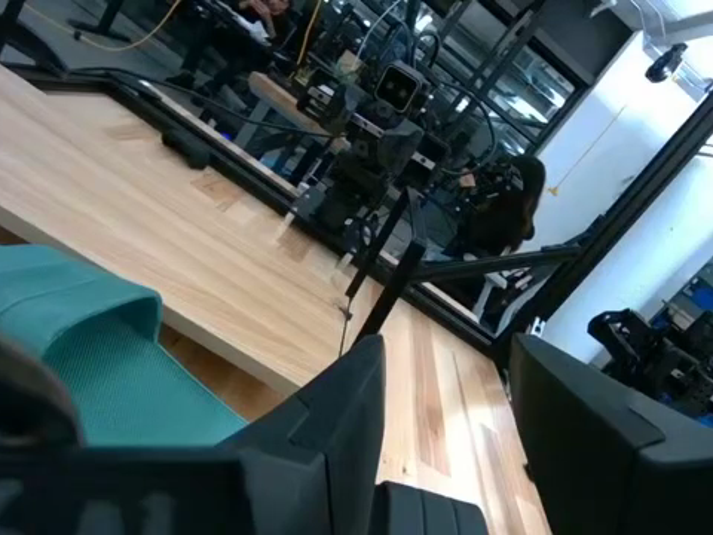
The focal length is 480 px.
I'm trying to tell which is farther from the camera, point <608, 421> or point <670, 112>. Answer: Point <670, 112>
Would you say point <30, 312> or point <85, 223> is farther from the camera? Answer: Point <85, 223>
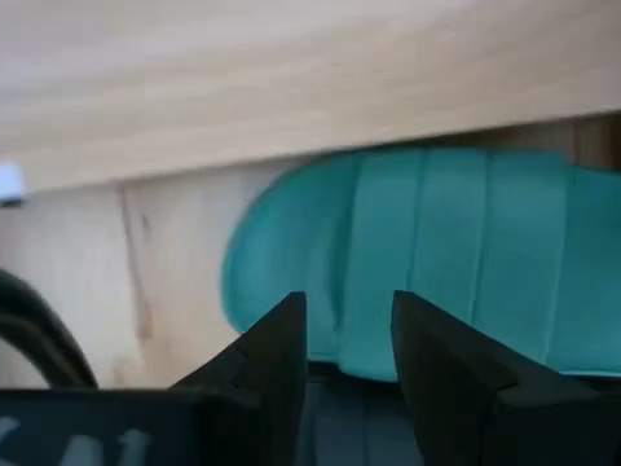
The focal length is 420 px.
I'm trying to tell which is farther from the camera, point <164, 251> or point <430, 183>. Answer: Point <164, 251>
Would you say point <265, 244> or point <412, 115> is farther from the camera? Answer: Point <265, 244>
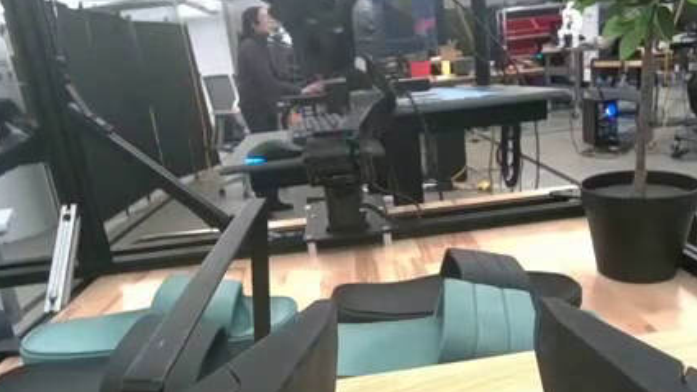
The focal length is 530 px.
I'm trying to tell which is farther from the camera, point <510, 264> or point <343, 235>. Answer: Point <343, 235>
Would you say point <669, 122> or point <417, 238> is farther from the camera? Answer: Point <669, 122>
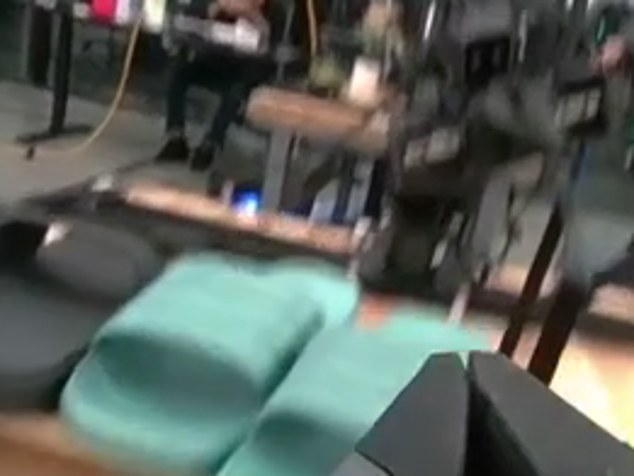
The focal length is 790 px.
I'm trying to tell which is farther from the camera, point <394, 350> or point <521, 129>. Answer: Point <521, 129>
Would you say point <586, 44> or point <57, 81> is farther from the camera? Answer: Point <57, 81>
